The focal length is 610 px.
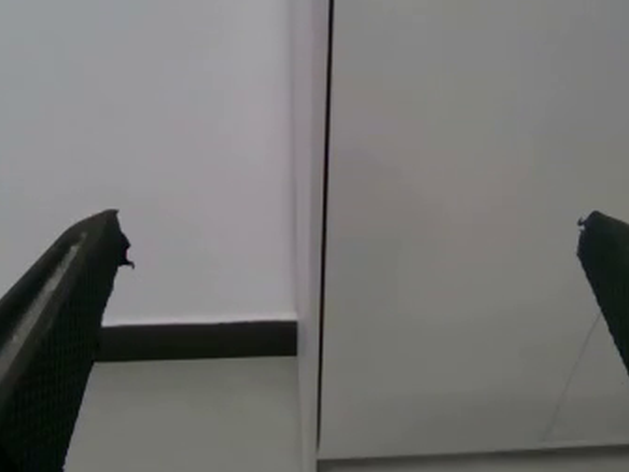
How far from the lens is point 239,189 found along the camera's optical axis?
28.74 inches

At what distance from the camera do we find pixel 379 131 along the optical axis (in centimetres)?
40.3

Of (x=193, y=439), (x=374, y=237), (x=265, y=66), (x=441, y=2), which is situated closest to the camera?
(x=441, y=2)

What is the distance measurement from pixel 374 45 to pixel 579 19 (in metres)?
0.129

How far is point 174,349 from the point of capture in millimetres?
861

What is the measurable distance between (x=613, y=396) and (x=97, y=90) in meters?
0.639

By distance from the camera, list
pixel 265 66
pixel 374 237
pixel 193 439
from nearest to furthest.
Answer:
pixel 374 237 → pixel 265 66 → pixel 193 439

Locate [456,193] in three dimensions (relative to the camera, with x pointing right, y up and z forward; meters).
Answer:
(0.102, 0.031, 0.442)

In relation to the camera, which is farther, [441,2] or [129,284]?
[129,284]

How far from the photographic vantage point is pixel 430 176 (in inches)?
16.92

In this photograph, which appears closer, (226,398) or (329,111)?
(329,111)

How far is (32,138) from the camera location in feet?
2.199

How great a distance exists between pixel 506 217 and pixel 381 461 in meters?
0.431

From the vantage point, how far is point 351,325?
20.28 inches

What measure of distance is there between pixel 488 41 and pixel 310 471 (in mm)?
488

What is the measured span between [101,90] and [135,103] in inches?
1.46

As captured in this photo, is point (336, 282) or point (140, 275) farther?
point (140, 275)

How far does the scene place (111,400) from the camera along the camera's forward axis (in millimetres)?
824

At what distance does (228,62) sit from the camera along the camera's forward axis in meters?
0.641

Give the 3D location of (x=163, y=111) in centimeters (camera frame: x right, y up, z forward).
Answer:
(-17.0, 13.8, 66.6)

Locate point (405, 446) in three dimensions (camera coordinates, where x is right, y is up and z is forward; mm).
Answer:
(97, -229, 645)

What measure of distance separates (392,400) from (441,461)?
23.6 cm

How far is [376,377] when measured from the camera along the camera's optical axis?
22.24 inches
